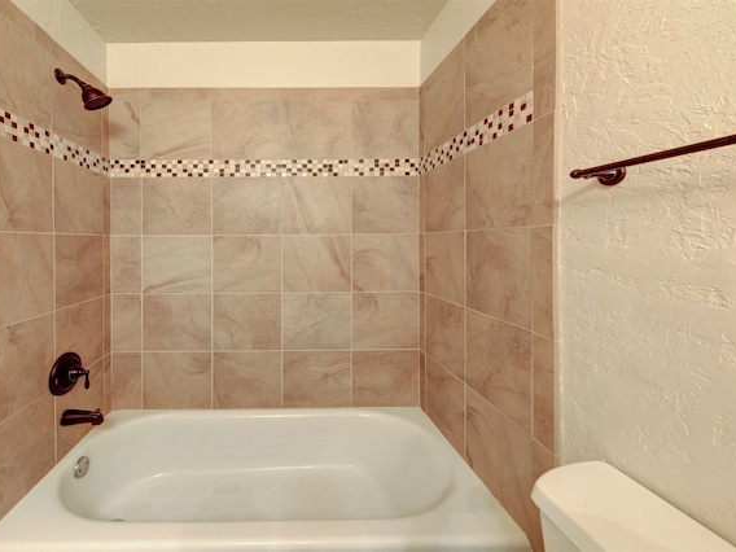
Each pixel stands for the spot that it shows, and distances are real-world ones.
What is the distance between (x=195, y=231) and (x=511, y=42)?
1.41 metres

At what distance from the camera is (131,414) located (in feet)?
5.36

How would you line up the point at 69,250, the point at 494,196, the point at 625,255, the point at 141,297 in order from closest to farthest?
the point at 625,255 < the point at 494,196 < the point at 69,250 < the point at 141,297

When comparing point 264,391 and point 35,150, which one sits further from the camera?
point 264,391

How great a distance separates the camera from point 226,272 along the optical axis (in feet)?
5.52

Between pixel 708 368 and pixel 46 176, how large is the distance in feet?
5.80

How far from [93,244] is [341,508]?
1.47 metres

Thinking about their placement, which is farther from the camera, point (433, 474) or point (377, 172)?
point (377, 172)

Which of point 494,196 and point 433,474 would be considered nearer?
point 494,196

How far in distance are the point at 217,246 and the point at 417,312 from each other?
976 millimetres

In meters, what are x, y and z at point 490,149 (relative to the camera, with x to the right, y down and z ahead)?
(0.37, -0.39, 1.15)

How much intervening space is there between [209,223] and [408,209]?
92cm

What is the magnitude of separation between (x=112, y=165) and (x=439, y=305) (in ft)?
5.14

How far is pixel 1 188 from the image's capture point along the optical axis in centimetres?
102

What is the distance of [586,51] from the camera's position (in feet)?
2.58

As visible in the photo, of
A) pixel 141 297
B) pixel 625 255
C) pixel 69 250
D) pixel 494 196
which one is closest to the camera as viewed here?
pixel 625 255

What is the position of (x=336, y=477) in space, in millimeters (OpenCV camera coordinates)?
(-142, 885, 1630)

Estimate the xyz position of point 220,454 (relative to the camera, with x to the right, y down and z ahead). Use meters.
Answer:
(-0.66, 0.79, 1.64)

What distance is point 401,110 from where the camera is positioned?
1.72m

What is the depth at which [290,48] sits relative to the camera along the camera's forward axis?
5.52ft

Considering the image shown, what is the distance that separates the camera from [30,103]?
114 cm

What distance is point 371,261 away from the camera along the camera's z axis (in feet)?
5.71

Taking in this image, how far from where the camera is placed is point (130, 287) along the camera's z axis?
1.65 metres
